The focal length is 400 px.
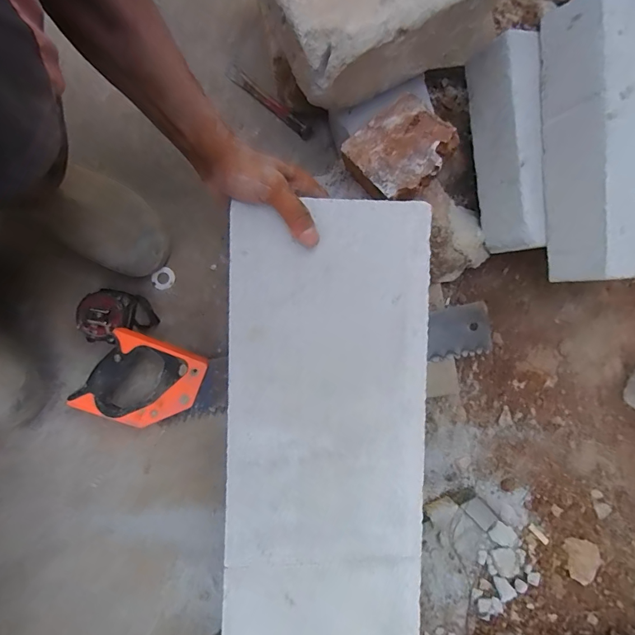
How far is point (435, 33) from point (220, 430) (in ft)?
1.687

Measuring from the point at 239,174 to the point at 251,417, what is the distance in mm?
221

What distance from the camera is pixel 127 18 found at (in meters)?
0.321

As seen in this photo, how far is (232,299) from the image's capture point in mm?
378

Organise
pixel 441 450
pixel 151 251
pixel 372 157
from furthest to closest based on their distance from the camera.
pixel 441 450
pixel 151 251
pixel 372 157

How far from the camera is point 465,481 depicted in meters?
0.574

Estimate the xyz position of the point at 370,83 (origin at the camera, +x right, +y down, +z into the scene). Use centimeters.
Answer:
(5.7, -25.1, 43.4)

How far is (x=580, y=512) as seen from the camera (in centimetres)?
57.8

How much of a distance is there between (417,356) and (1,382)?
0.494 metres

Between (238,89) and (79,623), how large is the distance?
2.425 ft

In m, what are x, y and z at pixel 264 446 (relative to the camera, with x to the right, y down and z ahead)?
(-0.051, 0.124, 0.387)

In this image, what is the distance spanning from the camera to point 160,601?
513mm

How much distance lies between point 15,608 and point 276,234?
0.561 m

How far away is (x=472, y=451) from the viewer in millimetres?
575

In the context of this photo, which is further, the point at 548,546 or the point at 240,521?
the point at 548,546

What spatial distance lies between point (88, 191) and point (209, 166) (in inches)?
9.36

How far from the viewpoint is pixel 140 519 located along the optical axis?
0.520 metres

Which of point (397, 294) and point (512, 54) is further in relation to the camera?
point (512, 54)

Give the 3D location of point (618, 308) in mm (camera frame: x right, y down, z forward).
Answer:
(461, -13, 617)

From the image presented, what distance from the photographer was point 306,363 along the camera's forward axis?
0.388 meters

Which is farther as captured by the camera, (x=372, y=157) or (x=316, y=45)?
(x=372, y=157)

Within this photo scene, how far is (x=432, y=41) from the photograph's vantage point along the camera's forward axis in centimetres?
41.8

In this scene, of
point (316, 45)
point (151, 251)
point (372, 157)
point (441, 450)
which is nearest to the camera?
point (316, 45)
